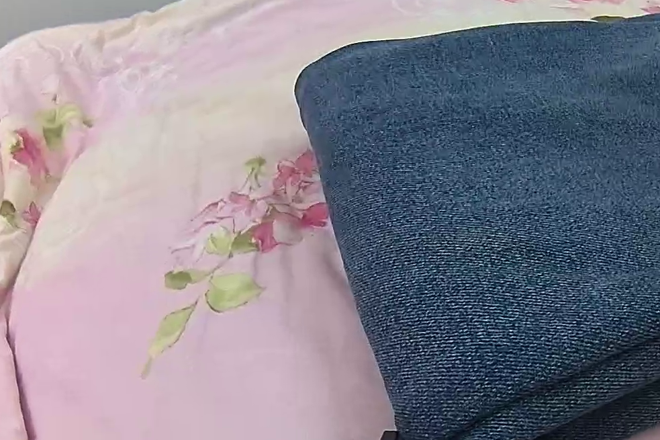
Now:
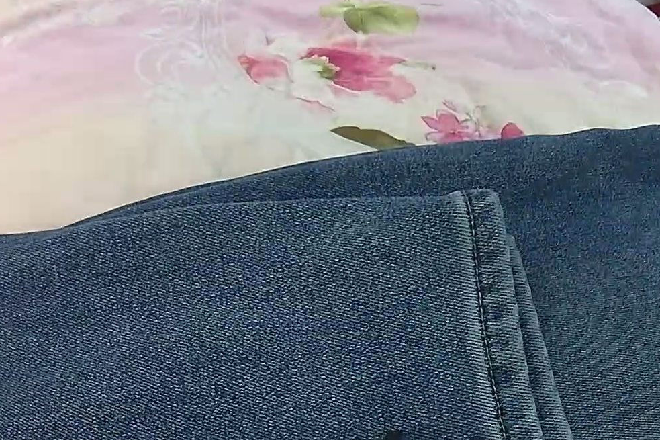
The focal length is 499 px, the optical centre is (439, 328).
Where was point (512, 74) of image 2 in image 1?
out of view
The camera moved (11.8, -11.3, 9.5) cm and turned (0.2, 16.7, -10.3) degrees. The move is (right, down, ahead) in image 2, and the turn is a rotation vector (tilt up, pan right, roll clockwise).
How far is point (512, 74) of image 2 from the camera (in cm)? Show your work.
Same point in image 1: out of view, so can't triangulate
Estimated depth ≈ 30.9 cm
